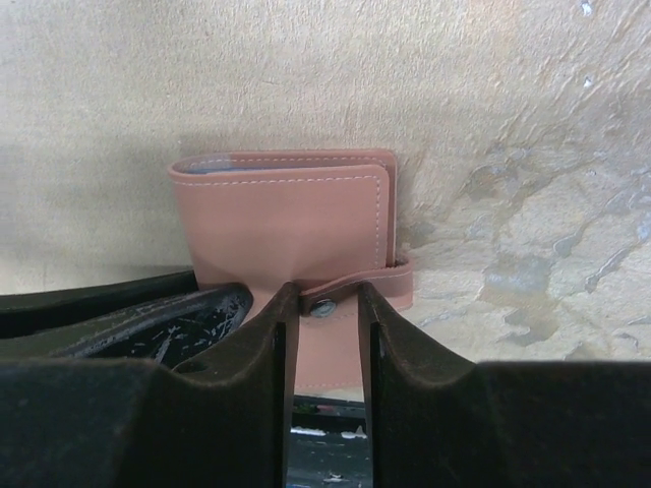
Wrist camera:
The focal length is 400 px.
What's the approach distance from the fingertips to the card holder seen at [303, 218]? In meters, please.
~0.014 m
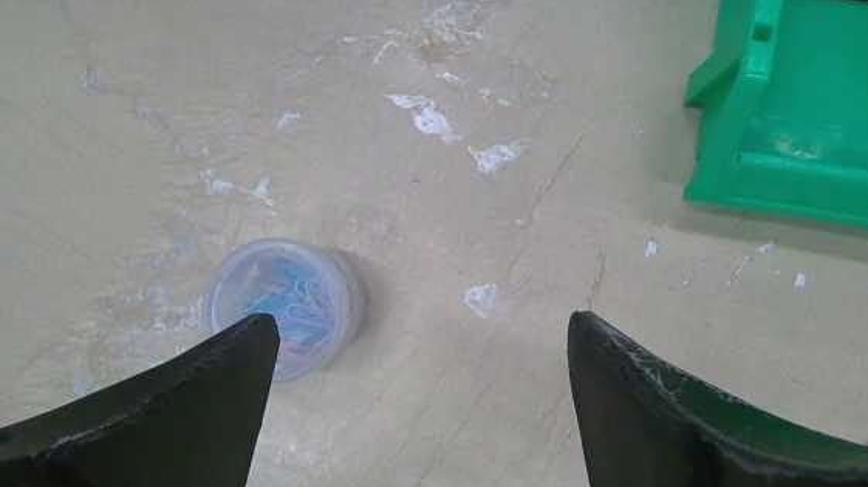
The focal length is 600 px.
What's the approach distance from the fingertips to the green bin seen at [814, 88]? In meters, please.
~0.160 m
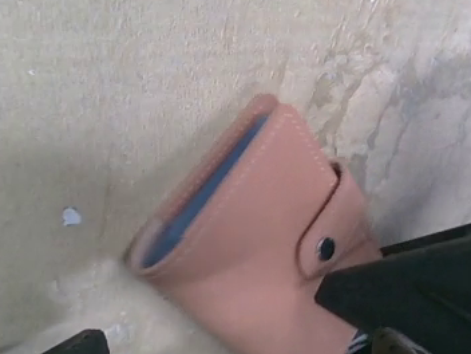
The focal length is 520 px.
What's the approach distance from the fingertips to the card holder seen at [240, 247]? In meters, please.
~0.037 m
